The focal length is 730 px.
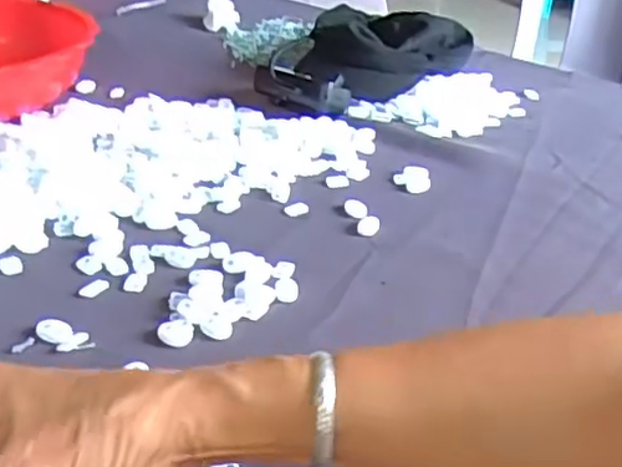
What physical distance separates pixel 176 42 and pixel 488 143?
16.72 inches

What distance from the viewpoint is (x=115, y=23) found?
1.109 metres

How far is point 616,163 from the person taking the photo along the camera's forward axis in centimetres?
69.2

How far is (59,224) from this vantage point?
0.601 meters

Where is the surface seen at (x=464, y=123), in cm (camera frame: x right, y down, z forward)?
(16.4, -11.4, 76.4)

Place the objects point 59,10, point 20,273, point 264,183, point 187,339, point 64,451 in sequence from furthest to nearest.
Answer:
point 59,10 > point 264,183 > point 20,273 > point 187,339 > point 64,451

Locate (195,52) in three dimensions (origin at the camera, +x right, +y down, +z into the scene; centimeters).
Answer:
(-12.8, -21.1, 94.6)

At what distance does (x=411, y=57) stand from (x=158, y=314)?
1.459 ft

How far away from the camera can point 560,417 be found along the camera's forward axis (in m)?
0.283

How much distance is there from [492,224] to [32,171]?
0.372 meters

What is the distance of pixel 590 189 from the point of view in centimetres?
64.6

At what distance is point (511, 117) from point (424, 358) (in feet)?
1.834

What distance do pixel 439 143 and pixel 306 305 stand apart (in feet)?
0.926

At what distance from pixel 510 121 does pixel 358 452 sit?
566 mm

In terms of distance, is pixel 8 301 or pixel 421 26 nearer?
pixel 8 301

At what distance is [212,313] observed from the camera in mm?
499

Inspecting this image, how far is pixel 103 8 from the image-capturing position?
1.170 m

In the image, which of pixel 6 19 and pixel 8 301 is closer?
pixel 8 301

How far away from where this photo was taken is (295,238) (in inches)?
22.93

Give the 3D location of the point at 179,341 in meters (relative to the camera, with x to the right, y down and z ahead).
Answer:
(-0.079, 0.070, 0.479)

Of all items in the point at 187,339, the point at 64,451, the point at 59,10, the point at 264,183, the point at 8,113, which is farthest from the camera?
the point at 59,10

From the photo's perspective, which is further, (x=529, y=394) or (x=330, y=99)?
(x=330, y=99)

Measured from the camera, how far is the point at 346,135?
28.73 inches
